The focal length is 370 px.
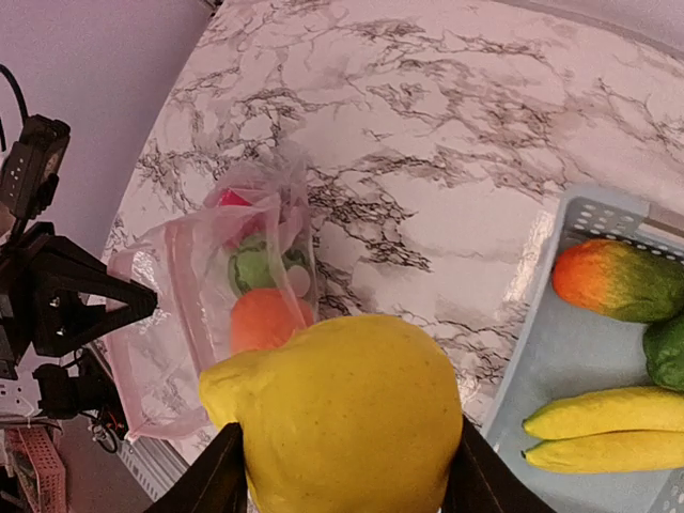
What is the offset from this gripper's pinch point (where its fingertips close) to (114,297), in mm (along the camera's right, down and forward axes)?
(-132, -25, 101)

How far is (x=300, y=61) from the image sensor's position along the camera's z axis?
446 mm

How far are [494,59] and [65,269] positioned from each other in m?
0.417

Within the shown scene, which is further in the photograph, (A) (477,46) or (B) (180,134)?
(B) (180,134)

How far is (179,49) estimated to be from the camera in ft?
2.057

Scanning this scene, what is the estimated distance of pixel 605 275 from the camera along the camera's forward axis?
0.215m

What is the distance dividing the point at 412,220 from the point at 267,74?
30.3cm

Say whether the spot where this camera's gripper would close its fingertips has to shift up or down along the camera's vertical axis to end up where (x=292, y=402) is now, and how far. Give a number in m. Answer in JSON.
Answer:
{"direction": "up", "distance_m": 0.020}

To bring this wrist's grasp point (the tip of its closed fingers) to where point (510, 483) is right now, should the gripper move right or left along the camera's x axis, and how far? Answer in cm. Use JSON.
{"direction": "right", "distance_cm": 3.5}

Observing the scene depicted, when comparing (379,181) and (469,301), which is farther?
(379,181)

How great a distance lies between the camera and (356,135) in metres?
0.388

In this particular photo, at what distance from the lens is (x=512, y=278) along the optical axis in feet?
0.964

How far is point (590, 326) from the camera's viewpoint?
0.253 m

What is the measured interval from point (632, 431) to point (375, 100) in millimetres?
407

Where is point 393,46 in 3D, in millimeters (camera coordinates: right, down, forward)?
(72, -245, 385)

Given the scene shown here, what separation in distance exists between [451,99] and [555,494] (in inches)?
15.45

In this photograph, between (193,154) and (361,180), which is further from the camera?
(193,154)

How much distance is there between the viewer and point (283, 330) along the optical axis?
274 millimetres

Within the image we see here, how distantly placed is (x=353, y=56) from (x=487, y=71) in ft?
0.547

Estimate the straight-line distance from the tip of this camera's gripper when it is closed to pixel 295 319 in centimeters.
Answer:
19.3

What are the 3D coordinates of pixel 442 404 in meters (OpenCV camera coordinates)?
(0.025, 0.034, 0.076)

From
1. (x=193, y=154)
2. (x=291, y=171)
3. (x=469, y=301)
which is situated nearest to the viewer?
(x=469, y=301)

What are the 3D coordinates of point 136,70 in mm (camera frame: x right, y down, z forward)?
(-375, -350, 574)

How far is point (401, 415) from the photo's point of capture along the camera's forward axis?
0.072m

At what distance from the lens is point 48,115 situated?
0.476m

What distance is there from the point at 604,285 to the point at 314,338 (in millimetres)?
236

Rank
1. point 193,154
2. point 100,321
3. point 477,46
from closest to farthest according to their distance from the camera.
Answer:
point 100,321, point 477,46, point 193,154
